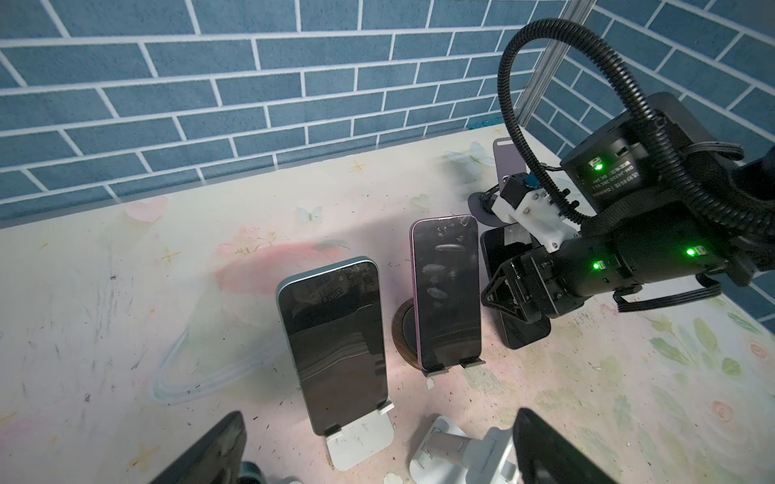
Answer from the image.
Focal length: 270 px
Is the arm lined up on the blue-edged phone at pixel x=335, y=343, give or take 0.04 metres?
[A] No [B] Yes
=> A
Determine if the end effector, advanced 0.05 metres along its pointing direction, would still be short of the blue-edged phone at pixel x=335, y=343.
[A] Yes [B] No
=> A
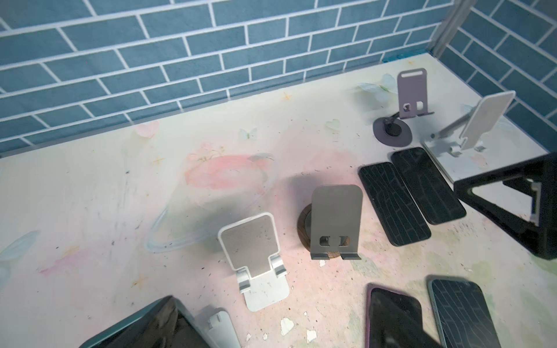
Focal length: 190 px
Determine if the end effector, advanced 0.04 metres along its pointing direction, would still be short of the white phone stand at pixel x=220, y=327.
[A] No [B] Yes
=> B
